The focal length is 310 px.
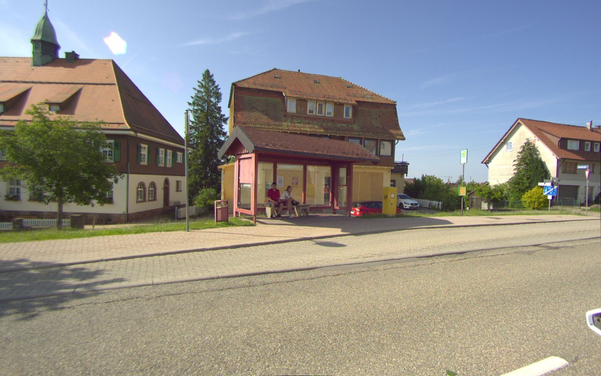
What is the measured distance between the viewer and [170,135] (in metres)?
36.4

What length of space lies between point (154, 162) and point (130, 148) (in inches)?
174

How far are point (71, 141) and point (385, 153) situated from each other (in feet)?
81.0

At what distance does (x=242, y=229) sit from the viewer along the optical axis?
9.00 metres

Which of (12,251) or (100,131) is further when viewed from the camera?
(100,131)

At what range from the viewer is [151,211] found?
107ft

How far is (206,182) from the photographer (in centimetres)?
5285

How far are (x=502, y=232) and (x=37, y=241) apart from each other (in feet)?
43.9

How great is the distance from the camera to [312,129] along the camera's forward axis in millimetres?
26461

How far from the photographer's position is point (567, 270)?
596cm

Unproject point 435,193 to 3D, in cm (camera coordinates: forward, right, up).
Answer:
(3320, 1432, -31)

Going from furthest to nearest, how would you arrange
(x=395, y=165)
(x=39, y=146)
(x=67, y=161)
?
(x=395, y=165), (x=39, y=146), (x=67, y=161)

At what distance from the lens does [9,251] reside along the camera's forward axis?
596 centimetres

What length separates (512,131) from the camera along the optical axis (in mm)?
42364

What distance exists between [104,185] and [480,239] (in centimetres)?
2505

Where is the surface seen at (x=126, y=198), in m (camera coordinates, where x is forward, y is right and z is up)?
(28.09, -16.09, -0.75)

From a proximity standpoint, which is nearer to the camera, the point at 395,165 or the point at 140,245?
the point at 140,245

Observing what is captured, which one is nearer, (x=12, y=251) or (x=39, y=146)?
(x=12, y=251)

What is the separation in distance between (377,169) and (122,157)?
23.3m

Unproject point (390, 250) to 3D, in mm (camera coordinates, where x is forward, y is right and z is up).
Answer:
(7475, 2117, -1407)

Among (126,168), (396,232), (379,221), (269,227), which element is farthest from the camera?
(126,168)

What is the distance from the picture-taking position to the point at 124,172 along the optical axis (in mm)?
27709

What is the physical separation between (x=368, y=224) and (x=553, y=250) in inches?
202
